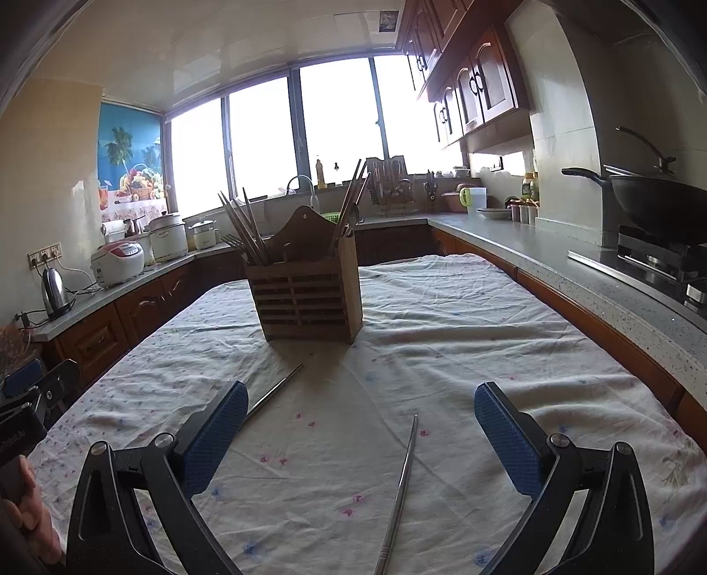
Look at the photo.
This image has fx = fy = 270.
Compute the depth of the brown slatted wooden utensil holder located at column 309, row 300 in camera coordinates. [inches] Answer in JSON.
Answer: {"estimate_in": 13.2}
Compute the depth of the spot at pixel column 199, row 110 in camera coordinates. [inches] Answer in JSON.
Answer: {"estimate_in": 62.9}
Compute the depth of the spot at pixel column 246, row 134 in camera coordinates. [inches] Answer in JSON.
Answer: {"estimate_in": 67.9}
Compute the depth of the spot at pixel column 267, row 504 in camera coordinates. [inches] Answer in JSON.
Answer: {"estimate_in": 5.5}
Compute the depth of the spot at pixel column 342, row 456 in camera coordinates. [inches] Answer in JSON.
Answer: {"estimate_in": 7.1}
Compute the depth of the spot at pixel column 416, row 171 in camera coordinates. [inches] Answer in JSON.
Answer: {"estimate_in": 71.8}
